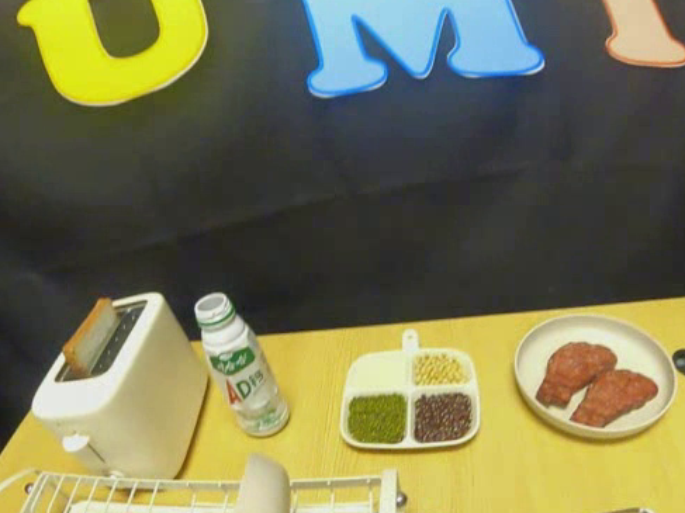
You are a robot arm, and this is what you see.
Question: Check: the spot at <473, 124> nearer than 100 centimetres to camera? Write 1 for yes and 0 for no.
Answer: 1

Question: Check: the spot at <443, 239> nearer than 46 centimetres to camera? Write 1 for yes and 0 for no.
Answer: 0

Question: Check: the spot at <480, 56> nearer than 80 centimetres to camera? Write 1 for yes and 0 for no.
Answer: 1

